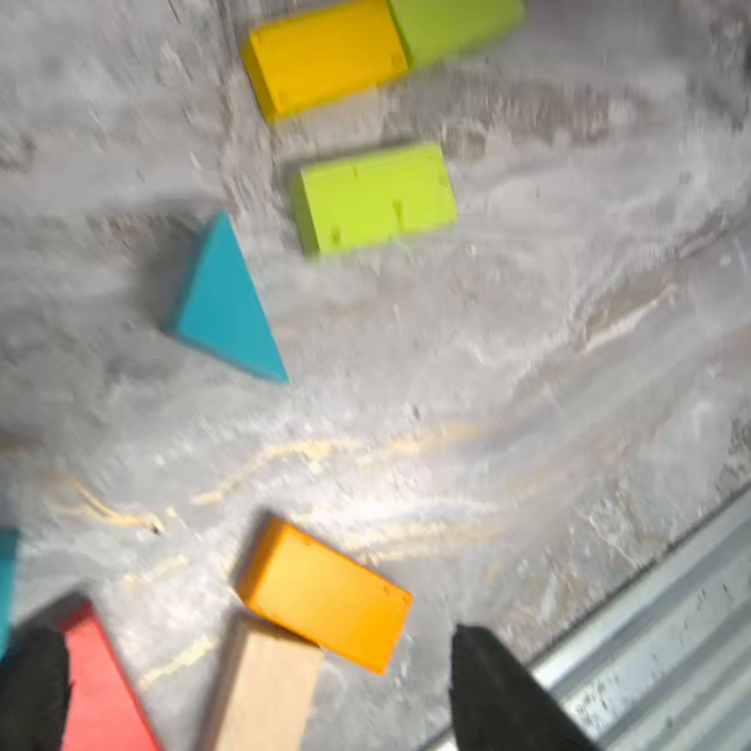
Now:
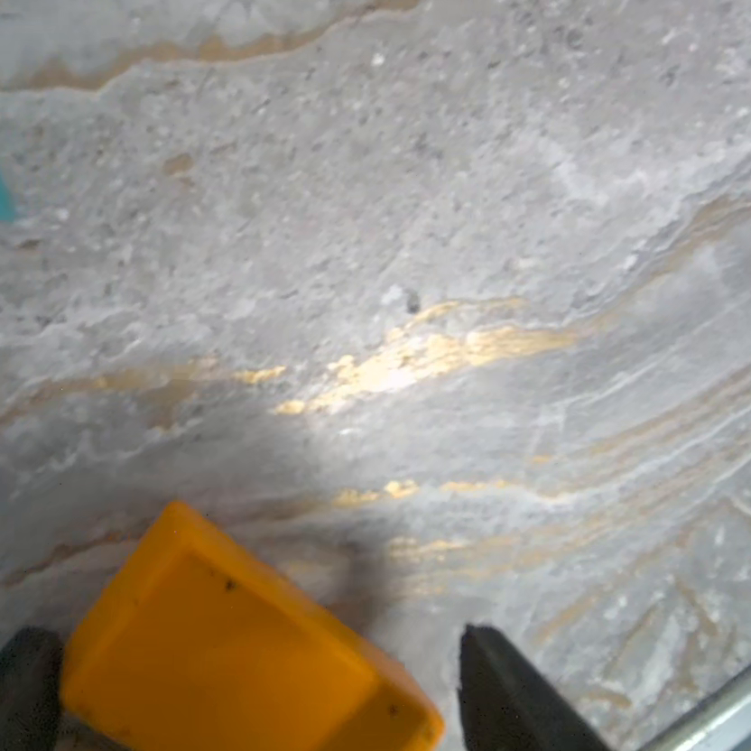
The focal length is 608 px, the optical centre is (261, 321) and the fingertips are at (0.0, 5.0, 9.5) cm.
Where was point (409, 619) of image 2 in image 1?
[422, 565]
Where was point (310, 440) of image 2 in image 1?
[375, 475]
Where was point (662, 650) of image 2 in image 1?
[549, 591]
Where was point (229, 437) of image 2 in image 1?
[342, 473]
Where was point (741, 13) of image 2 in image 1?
[549, 282]
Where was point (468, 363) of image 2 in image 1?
[442, 439]
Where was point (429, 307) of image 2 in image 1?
[423, 414]
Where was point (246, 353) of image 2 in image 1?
[349, 435]
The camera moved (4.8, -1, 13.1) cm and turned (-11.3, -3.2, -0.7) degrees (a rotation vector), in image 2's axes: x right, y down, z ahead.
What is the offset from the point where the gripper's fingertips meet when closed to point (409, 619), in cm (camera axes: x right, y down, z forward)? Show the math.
Match in image 1: (422, 565)
Lens distortion: small
Corrected for the turn = (422, 565) rotated by (11.3, 3.2, 0.7) degrees = (447, 439)
Parallax in y = 439 - 619 = -180 px
Pixels from centre = 439 - 321 = 118 px
Depth = (focal length * move down - pixels from centre * move ahead) / parallax = (608 * (-1) - 118 * 13.1) / (-180) = (-608 - 1545.8) / (-180) = -2153.8 / (-180) = 12.0 cm
Right of the camera: about 2.9 cm
Down from the camera: about 5.5 cm
From the fingertips = (right, down, depth) - fingertips = (2.9, 5.5, 12.0) - (0.0, 5.0, 9.5) = (2.9, 0.5, 2.5) cm
Between the fingers? no
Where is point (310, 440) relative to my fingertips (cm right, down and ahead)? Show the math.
Match in image 1: (375, 475)
Lens distortion: small
Corrected for the turn = (375, 475) rotated by (11.3, 3.2, 0.7) degrees = (406, 355)
Parallax in x = 406 - 310 = 96 px
Pixels from centre = 406 - 261 = 145 px
Depth = (focal length * move right - pixels from centre * move ahead) / parallax = (608 * 4.8 - 145 * 13.1) / 96 = (2918.4 - 1899.5) / 96 = 1018.9 / 96 = 10.6 cm
Right of the camera = (x - centre x) * depth / focal length = (310 - 261) * 10.6 / 608 = 0.9 cm
Down from the camera = (y - centre y) * depth / focal length = (440 - 321) * 10.6 / 608 = 2.1 cm
From the fingertips = (right, down, depth) - fingertips = (0.9, 2.1, 10.6) - (0.0, 5.0, 9.5) = (0.9, -2.9, 1.1) cm
Between the fingers? no
